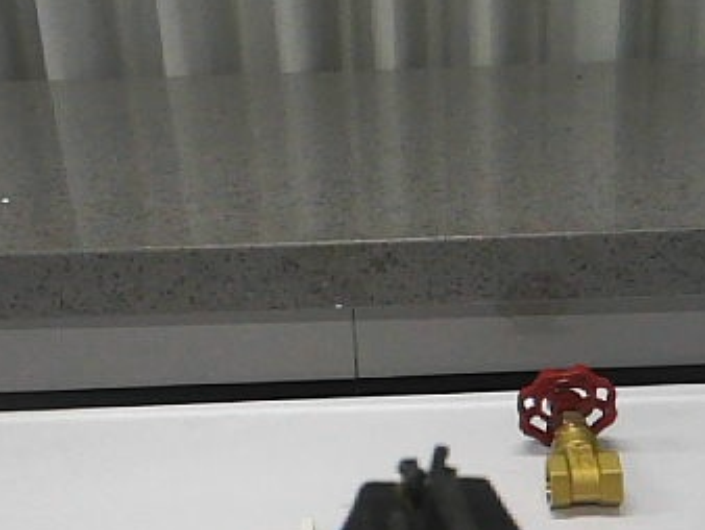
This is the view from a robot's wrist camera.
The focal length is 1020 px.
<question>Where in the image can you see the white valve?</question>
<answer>No white valve in view, so I can't say.</answer>
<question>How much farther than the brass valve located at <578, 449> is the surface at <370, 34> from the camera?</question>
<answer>Around 26.6 inches, I think.</answer>
